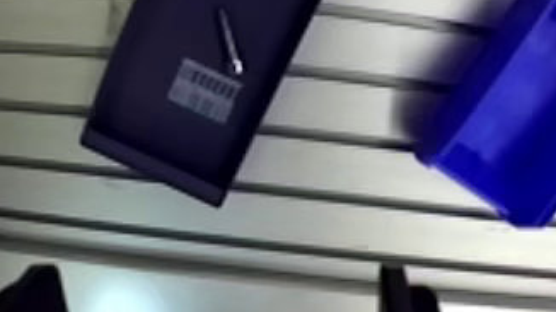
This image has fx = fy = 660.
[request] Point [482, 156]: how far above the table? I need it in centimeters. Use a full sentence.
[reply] Point [482, 156] is 0.0 centimetres above the table.
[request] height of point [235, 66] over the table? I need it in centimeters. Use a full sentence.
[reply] Measured up from the table, point [235, 66] is at 1.8 centimetres.
